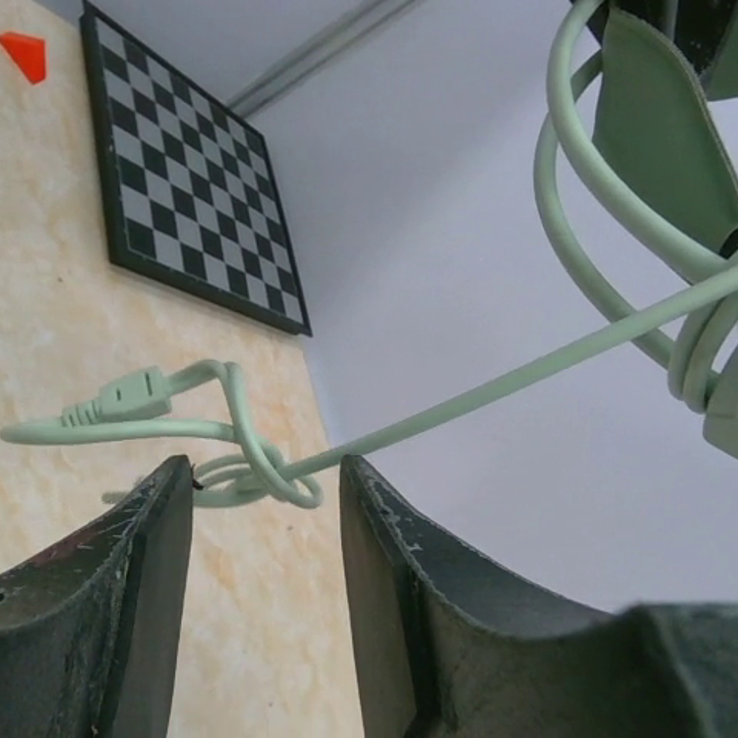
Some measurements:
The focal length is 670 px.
distance left right from fingers to the wide green strap at 655,134? Tell me briefly.
Roughly 97 millimeters right.

how far is the wide green strap at 655,134 in front of gripper along the direction its pointing
Tell me briefly.
71 millimeters more.

